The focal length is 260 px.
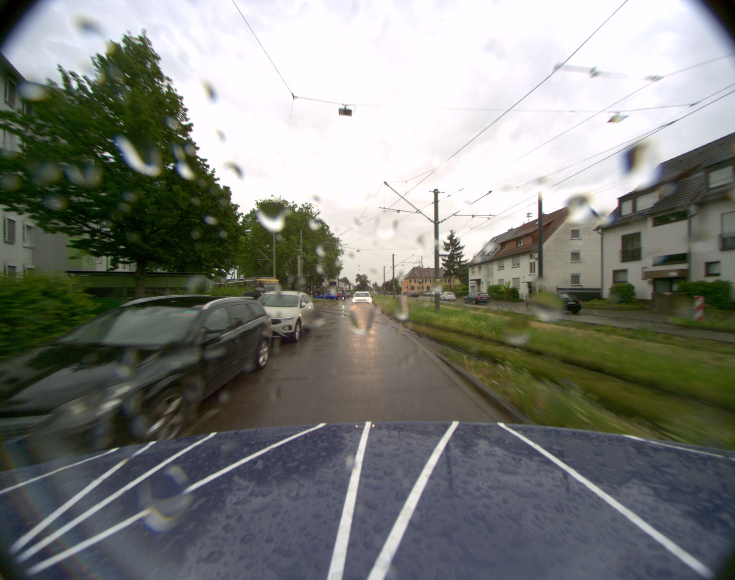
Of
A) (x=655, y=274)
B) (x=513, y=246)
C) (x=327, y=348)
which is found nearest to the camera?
(x=327, y=348)

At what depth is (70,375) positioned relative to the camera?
245 centimetres

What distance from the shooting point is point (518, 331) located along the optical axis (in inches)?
344

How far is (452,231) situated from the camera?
57.7 meters

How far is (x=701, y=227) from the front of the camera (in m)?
16.0

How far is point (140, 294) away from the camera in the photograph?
10.4 meters

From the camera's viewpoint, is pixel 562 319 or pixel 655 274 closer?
pixel 562 319

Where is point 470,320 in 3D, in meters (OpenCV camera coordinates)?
(4.30, 1.17, 10.88)

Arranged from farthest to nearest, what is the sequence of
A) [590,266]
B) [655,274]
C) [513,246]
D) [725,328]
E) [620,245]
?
[513,246] → [590,266] → [620,245] → [655,274] → [725,328]

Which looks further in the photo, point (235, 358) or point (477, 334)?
point (477, 334)

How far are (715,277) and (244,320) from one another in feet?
83.0

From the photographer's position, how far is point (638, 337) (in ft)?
27.0

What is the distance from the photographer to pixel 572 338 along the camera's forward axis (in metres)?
7.33

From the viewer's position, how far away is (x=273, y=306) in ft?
31.6

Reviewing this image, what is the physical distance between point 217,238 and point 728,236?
27153 mm

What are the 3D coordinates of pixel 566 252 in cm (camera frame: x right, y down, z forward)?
(2319, -470, 3022)

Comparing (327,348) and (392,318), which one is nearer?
(327,348)

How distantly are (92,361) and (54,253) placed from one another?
23.1 metres

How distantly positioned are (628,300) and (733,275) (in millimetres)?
4992

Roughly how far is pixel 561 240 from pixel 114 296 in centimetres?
3922

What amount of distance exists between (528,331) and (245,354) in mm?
8827

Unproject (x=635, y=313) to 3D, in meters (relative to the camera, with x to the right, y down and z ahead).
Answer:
(17.03, 1.30, 16.47)

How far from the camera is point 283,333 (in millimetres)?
7418
